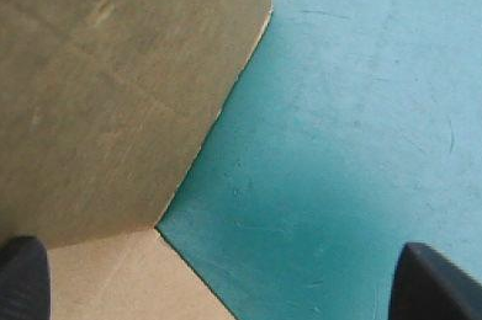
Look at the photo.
What forward distance along the approach axis separates the fingertips from the teal-green cover @ (412, 41)? -> About 12.8 centimetres.
The teal-green cover @ (412, 41) is to the right of the end effector, true? Return a boolean. -> True
the box @ (68, 78) relative to the jaws, all three axes please -> Left by 2.6 centimetres / up by 4.4 centimetres / back by 0.3 centimetres.
How big a vertical shift, in the gripper frame, aims the gripper at the teal-green cover @ (412, 41)? -> Up by 2.0 centimetres.
